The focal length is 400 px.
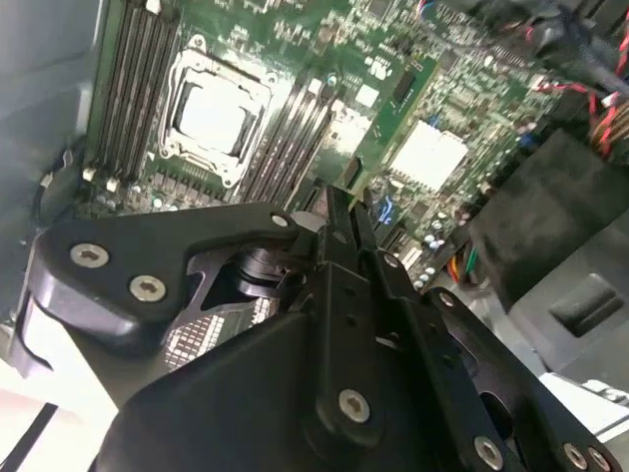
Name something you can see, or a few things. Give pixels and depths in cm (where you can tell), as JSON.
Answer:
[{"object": "motherboard", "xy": [297, 37], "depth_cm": 26.8}, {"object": "stick", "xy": [390, 116]}]

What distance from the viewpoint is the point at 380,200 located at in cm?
33.0

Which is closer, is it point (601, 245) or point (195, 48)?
point (601, 245)

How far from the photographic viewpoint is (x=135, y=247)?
8.1 centimetres

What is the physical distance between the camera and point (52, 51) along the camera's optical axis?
0.771ft

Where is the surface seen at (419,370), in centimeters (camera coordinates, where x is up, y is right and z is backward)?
(-2.9, 2.2, -8.4)

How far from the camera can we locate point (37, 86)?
9.35 inches

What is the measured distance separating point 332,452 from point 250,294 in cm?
5.9

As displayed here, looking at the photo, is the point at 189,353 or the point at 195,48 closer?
the point at 195,48

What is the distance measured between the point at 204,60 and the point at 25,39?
4.10 inches

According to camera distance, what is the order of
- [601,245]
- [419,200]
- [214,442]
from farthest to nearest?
[419,200] > [601,245] > [214,442]

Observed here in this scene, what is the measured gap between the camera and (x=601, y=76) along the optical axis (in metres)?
0.188

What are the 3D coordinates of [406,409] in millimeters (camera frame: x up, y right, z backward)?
(-35, 18, -79)

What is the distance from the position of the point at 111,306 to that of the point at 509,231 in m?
0.257

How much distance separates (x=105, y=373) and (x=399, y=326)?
0.215ft

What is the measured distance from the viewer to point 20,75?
0.218 meters

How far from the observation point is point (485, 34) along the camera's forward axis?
25.7 centimetres

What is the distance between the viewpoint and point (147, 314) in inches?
2.71
